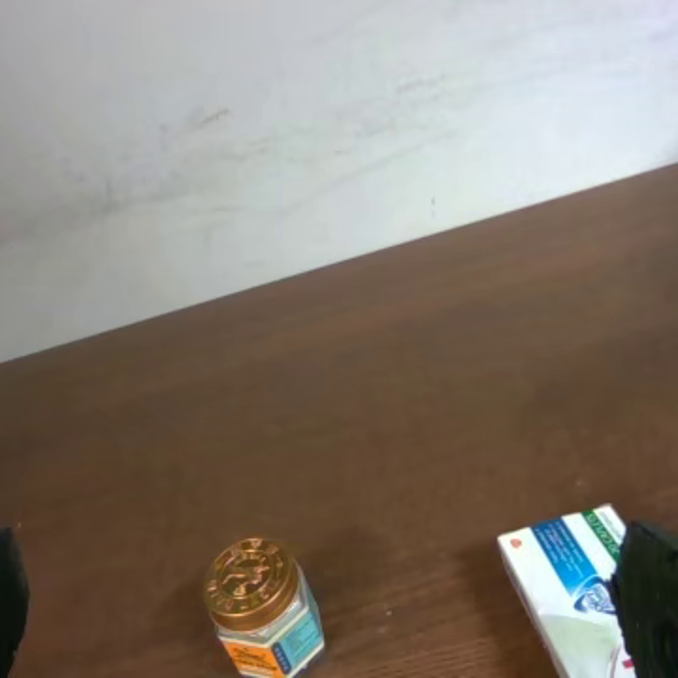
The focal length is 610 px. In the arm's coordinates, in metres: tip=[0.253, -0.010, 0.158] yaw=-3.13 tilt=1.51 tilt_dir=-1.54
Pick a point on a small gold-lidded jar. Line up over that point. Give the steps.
Small gold-lidded jar: at (262, 611)
Where the gripper would land: below the image
Error right in the image ≈ -0.057 m
Error up in the image ≈ 0.087 m
Image right, in the arm's axes = (cos(yaw), sin(yaw)) = (cos(-3.13), sin(-3.13)) = (-1.000, -0.012)
Image up, in the arm's axes = (-sin(yaw), cos(yaw)) = (0.012, -1.000)
Move = error right × image right + error up × image up = -0.057 × (-1.000, -0.012) + 0.087 × (0.012, -1.000) = (0.058, -0.086) m
Target = tip + move = (0.253, -0.010) + (0.058, -0.086) = (0.311, -0.096) m
Distance to move = √(0.058² + (-0.086)²) = 0.104 m
Lined up to begin with (within 0.02 m)? 0.104 ≥ 0.02, so no
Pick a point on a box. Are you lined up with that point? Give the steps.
Box: at (560, 554)
Where the gripper would land: below the image
Error right in the image ≈ 0.060 m
Error up in the image ≈ 0.105 m
Image right, in the arm's axes = (cos(yaw), sin(yaw)) = (cos(-3.13), sin(-3.13)) = (-1.000, -0.012)
Image up, in the arm's axes = (-sin(yaw), cos(yaw)) = (0.012, -1.000)
Move = error right × image right + error up × image up = 0.060 × (-1.000, -0.012) + 0.105 × (0.012, -1.000) = (-0.059, -0.106) m
Target = tip + move = (0.253, -0.010) + (-0.059, -0.106) = (0.194, -0.116) m
Distance to move = √((-0.059)² + (-0.106)²) = 0.121 m
Lined up (within 0.02 m)? 0.121 ≥ 0.02, so no
